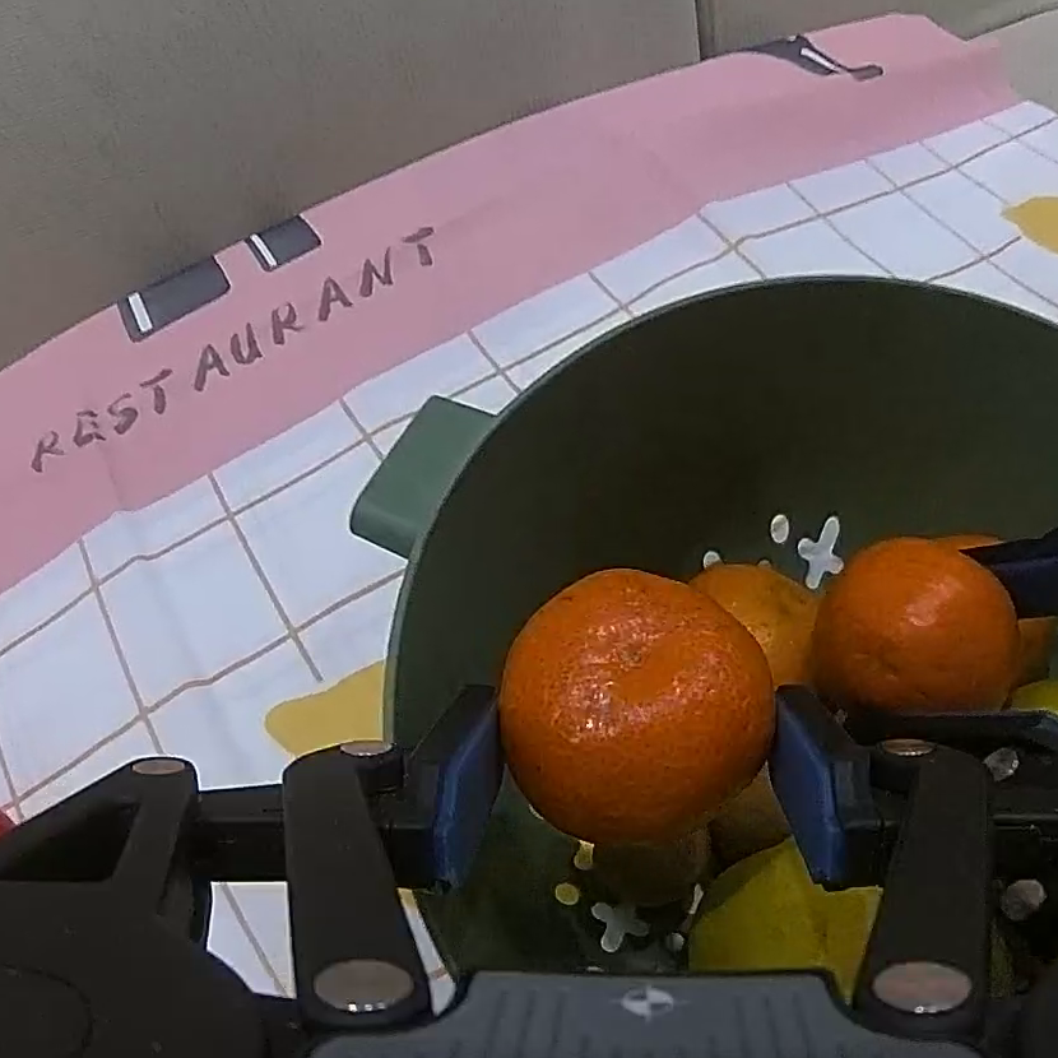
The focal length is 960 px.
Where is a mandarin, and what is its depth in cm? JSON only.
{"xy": [636, 704], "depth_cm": 13.1}
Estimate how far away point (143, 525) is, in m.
0.27
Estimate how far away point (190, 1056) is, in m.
0.05
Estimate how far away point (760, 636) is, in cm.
20.3
